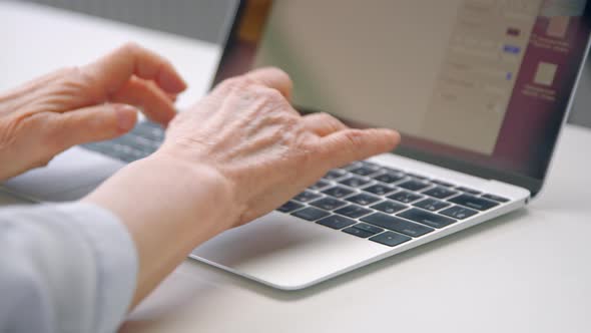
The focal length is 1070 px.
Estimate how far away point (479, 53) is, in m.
0.659
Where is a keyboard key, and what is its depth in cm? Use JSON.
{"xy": [397, 225], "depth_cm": 56.7}
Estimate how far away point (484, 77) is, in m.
0.656
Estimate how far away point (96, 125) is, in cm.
61.6
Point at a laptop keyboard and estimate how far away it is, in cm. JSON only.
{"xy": [350, 194], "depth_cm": 61.8}
